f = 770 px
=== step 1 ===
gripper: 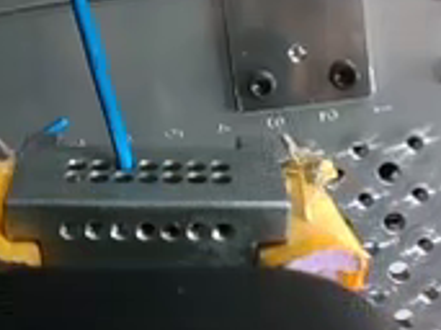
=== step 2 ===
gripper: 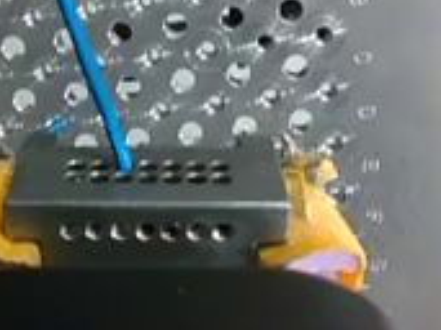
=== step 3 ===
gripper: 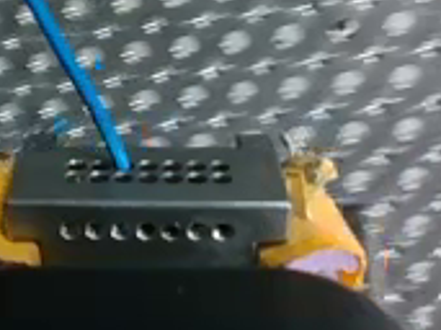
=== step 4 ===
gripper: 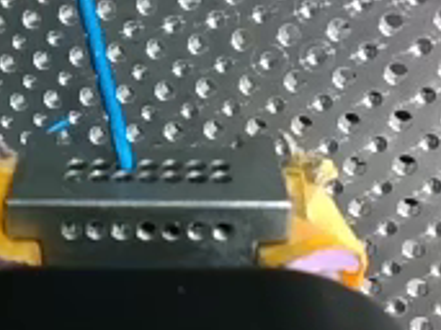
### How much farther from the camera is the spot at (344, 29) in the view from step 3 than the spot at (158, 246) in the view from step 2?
179mm

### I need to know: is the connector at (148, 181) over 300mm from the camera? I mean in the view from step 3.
nope

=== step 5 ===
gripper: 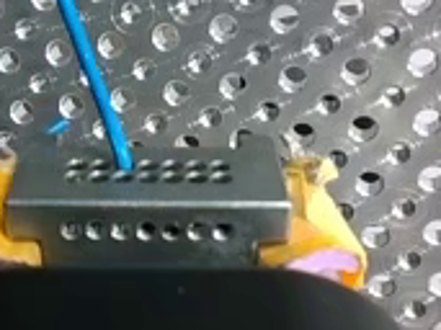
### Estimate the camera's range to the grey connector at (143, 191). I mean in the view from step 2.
113mm

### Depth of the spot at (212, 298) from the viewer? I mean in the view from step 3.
84mm

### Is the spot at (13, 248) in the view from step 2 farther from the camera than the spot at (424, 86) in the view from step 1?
nope

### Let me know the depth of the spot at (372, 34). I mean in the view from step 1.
294mm

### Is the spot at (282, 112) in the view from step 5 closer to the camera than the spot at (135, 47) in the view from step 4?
yep

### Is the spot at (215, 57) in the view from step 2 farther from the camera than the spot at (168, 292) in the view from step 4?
yep

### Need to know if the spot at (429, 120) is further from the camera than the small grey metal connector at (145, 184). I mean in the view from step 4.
yep

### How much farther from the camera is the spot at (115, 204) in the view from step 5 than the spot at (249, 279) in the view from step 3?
25mm

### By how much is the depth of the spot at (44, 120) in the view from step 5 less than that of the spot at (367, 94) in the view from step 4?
43mm

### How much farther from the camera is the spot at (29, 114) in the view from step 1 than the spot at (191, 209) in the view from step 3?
198mm

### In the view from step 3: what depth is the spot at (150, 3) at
297mm

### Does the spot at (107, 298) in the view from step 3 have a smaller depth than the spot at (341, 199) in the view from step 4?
yep

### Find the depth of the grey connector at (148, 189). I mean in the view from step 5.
114mm

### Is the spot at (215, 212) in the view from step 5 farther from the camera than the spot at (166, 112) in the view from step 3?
nope

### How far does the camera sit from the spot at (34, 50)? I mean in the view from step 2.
277mm

